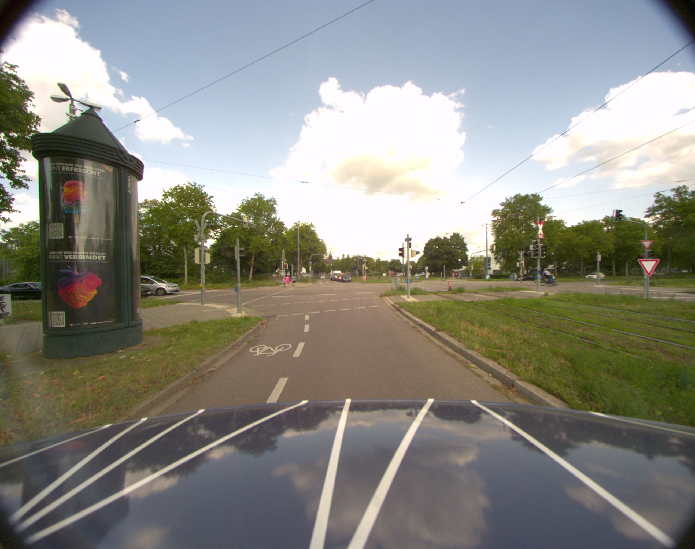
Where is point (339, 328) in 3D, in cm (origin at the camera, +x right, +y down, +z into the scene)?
(-30, 159, 754)

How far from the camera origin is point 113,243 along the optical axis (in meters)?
5.22

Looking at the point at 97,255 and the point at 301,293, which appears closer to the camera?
the point at 97,255

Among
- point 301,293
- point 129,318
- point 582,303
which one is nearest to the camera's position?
point 129,318

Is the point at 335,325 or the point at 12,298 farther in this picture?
the point at 12,298

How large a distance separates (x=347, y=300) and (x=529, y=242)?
51.2 meters

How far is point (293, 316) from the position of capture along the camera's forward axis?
10335 millimetres

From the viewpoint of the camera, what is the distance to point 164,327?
28.7ft

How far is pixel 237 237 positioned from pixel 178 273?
13776 mm

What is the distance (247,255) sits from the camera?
45033mm

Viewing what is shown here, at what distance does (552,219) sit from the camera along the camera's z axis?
1872 inches

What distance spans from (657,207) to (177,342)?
181 ft

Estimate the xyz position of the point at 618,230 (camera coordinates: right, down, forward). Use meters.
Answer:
(75.30, -12.93, 68.03)

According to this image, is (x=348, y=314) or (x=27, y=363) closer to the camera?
(x=27, y=363)

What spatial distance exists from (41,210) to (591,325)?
1373cm

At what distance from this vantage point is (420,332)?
6606mm

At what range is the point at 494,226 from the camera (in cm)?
5400

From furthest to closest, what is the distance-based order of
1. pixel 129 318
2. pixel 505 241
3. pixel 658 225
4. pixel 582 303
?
pixel 505 241
pixel 658 225
pixel 582 303
pixel 129 318

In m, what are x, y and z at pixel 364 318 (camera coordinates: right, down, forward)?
(0.59, 1.54, 9.23)

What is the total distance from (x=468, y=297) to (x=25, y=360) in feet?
59.8

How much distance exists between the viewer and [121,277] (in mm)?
5342

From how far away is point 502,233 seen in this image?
52.7m

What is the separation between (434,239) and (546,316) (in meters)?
66.4
